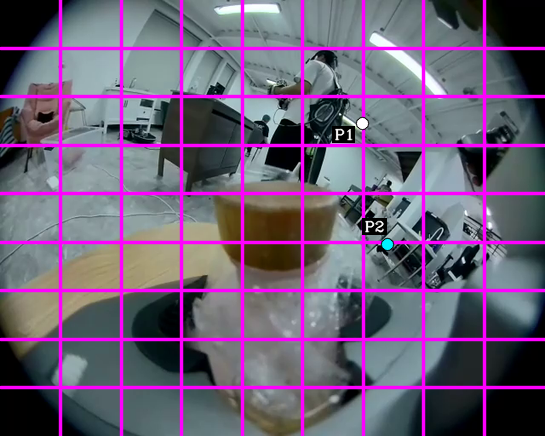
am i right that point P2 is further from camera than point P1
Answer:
No.
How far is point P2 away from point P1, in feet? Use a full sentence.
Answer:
distance from point P2 to point P1 is roughly 12.4 feet
